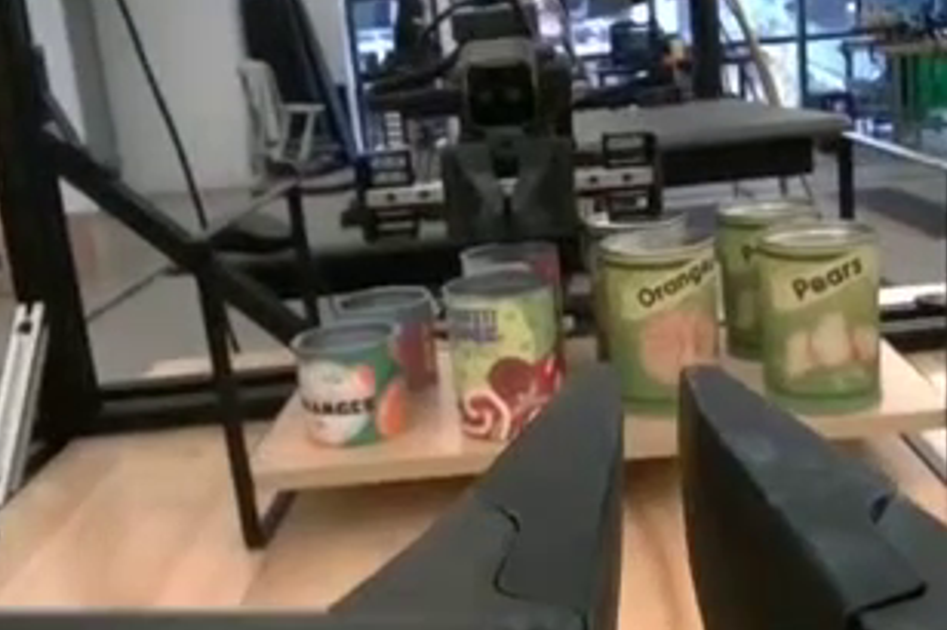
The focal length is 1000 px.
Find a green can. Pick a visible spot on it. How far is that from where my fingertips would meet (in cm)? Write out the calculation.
Where the fingertips would meet: at (659, 402), depth: about 10.9 cm
Green can: at (813, 256), depth: about 54.8 cm
Forward = object depth - fingertip depth = 54.8 - 10.9 = 43.9 cm
Right of the fingertips: about 12.7 cm
Down from the fingertips: about -0.5 cm
Distance = sqrt(forward^2 + right^2 + down^2) = sqrt(43.9^2 + 12.7^2 + (-0.5)^2) = 45.7 cm
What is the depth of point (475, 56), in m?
0.60
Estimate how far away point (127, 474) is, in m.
0.69
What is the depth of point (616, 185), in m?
0.61
